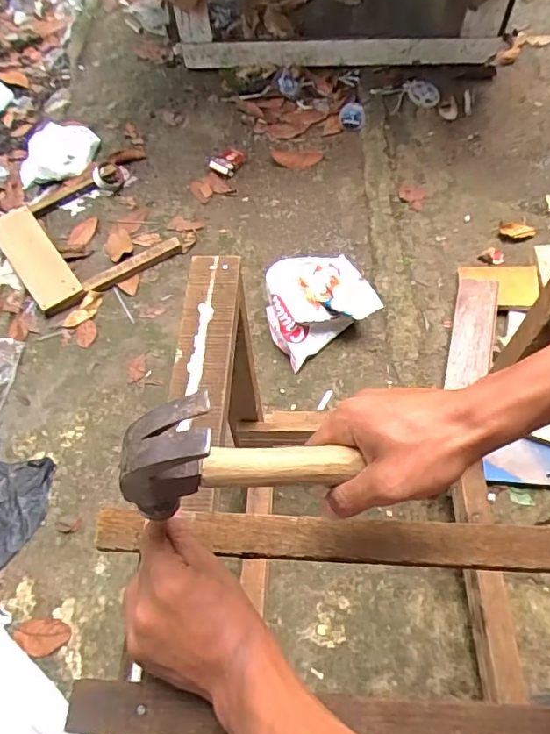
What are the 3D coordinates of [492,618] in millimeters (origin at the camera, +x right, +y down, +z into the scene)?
(314, 363, 741)

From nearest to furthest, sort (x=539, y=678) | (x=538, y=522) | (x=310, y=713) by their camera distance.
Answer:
(x=310, y=713) → (x=539, y=678) → (x=538, y=522)

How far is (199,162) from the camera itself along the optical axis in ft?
4.654

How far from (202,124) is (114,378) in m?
0.815

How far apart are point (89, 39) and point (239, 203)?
0.884 meters

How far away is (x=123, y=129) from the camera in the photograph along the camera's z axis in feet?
4.872

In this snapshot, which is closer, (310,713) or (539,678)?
(310,713)

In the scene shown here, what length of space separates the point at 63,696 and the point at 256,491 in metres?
0.436

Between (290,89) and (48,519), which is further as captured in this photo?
(290,89)

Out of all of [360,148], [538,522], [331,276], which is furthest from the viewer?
[360,148]

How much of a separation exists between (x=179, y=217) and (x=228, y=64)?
0.528m

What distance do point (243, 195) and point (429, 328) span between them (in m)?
0.604

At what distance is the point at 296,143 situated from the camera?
146.1 cm

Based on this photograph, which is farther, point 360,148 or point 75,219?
point 360,148

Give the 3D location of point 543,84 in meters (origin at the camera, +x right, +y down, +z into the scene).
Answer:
(0.853, -0.897, 1.634)

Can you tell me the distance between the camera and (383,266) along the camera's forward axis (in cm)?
123.7

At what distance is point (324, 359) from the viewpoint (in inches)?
43.72

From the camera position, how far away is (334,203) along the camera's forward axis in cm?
134.1

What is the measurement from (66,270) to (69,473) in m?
0.483

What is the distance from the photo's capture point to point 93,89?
5.101 ft

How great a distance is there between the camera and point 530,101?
158.7 centimetres

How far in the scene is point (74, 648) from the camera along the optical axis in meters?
0.856

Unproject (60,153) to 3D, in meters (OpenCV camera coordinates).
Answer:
(-0.575, -0.571, 1.398)
